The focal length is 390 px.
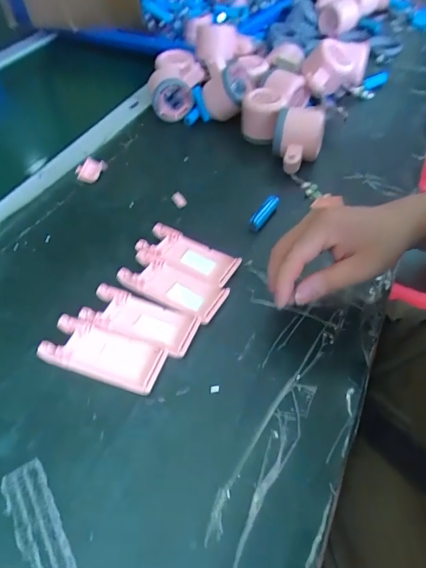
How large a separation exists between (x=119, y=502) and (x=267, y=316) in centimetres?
18.5

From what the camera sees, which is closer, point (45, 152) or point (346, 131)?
point (346, 131)

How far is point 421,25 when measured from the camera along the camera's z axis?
29.00 inches

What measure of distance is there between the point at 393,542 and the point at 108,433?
239 millimetres

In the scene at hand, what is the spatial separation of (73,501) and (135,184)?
1.150 feet

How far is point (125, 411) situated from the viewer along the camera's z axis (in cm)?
29.8

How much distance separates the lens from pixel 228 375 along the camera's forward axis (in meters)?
0.316

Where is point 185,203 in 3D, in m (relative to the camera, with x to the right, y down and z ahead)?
(-0.032, -0.095, 0.459)

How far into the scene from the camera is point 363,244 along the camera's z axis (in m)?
0.280

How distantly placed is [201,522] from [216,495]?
0.061 feet

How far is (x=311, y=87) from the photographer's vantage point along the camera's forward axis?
1.748 ft

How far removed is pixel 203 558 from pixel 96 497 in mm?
80

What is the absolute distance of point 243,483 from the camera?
0.877 ft

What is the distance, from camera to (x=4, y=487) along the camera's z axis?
0.271m

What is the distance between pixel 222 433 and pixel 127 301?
0.148 m

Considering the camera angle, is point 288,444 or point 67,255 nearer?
point 288,444

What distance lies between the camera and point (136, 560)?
0.241 meters

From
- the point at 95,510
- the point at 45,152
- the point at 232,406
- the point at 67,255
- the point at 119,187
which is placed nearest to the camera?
the point at 95,510

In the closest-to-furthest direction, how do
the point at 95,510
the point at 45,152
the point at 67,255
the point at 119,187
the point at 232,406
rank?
the point at 95,510, the point at 232,406, the point at 67,255, the point at 119,187, the point at 45,152

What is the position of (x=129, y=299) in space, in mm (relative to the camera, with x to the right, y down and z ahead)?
(-78, 15, 364)

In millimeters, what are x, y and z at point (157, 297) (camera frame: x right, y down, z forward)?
(-52, 12, 365)

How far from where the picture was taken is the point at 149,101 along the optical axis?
0.587 meters

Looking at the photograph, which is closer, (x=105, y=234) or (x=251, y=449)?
(x=251, y=449)
